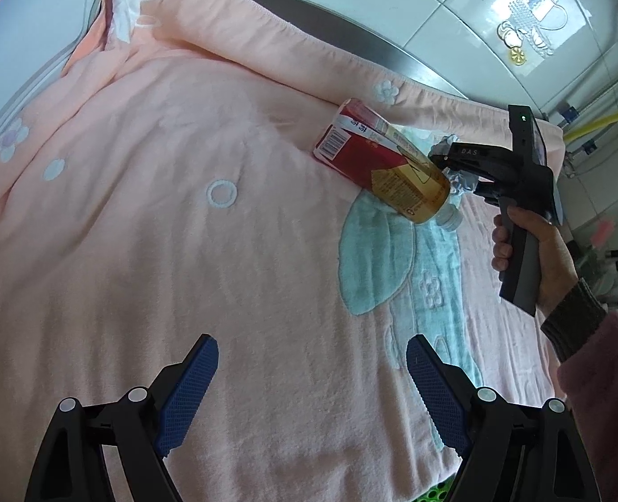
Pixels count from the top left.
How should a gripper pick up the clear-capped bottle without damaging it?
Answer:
Grip it gently but firmly around its body, without squeezing so hard that it gets crushed.
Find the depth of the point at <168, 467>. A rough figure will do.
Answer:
about 10 centimetres
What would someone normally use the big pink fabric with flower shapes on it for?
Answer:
It is soft fabric that would normally be used for drying off or covering something.
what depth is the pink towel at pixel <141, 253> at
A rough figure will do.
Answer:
about 15 centimetres
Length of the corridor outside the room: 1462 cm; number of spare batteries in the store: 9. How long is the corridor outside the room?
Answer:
1462 cm
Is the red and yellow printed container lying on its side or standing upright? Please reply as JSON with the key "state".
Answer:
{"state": "lying on its side"}
